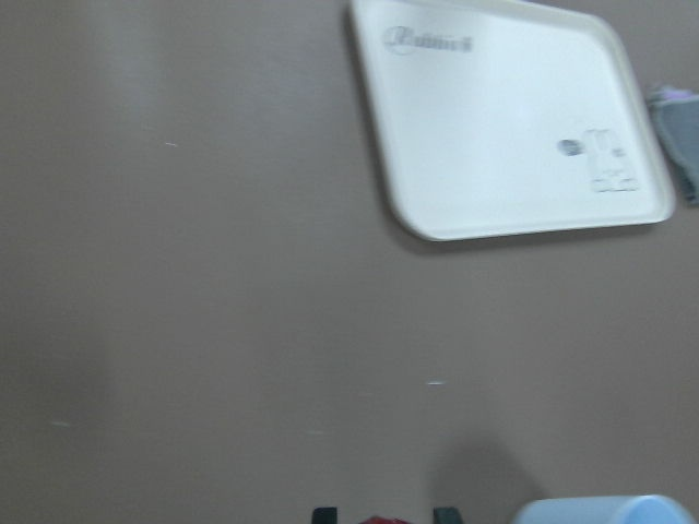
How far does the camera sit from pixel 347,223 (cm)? ~33.7 cm
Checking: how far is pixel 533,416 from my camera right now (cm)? ~35.6 cm
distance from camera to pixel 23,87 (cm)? ~27.5 cm
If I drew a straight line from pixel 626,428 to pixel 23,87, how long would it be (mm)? ~465 mm
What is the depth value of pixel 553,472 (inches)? ~13.8 in
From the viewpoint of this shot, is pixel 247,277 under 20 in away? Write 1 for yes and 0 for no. 1
